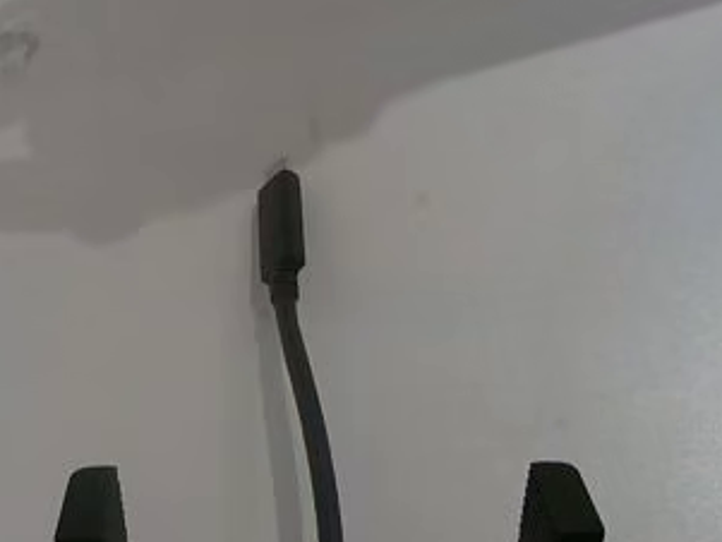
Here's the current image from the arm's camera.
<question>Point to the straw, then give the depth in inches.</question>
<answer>There isn't a straw in this view.</answer>
<question>What is the Euclidean distance between the spot at pixel (217, 257) and the spot at pixel (368, 298)? Tell me briefly.</question>
<answer>Around 1.7 inches, point to point.</answer>
<question>Do you see a plug anywhere? Reply YES or NO.</question>
<answer>YES</answer>
